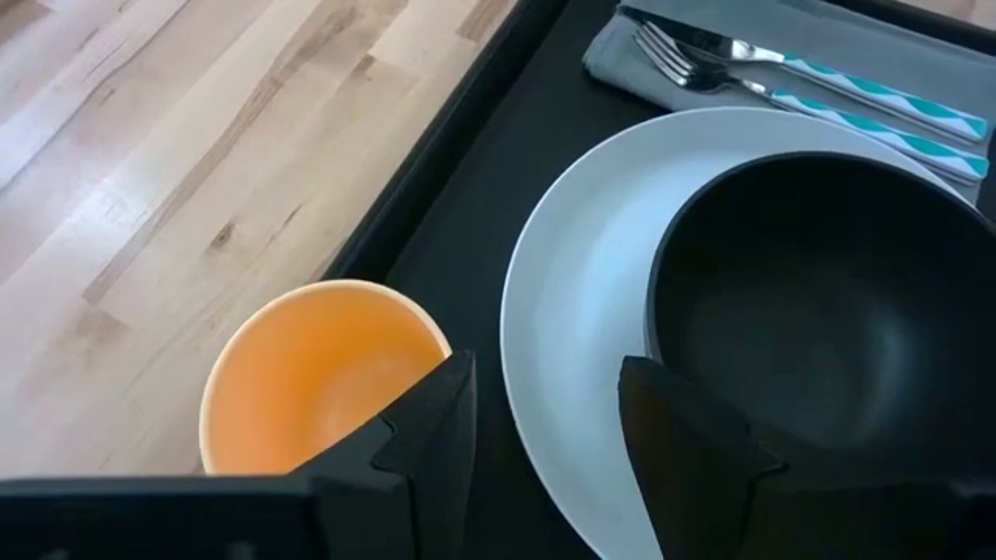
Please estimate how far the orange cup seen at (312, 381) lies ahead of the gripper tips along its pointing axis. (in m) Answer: 0.113 m
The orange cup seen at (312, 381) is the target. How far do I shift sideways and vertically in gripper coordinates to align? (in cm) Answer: 10.2 cm to the left; 7.0 cm down
